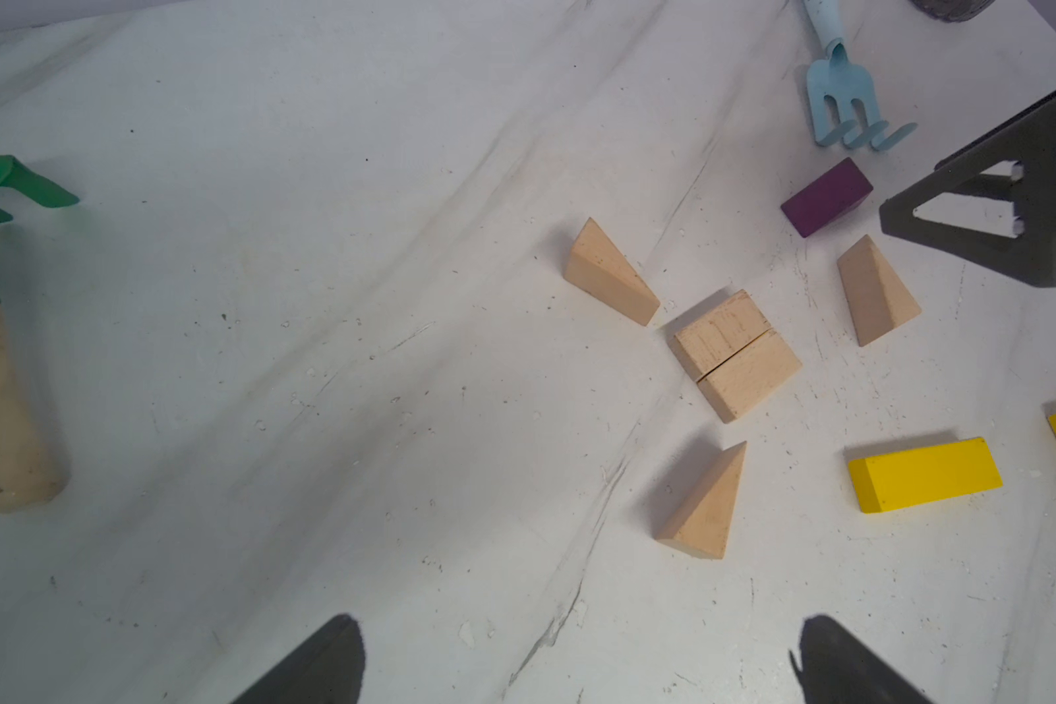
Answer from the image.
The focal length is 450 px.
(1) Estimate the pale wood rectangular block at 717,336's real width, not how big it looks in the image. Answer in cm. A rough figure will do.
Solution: 3cm
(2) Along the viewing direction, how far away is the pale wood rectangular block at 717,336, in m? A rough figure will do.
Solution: 0.27m
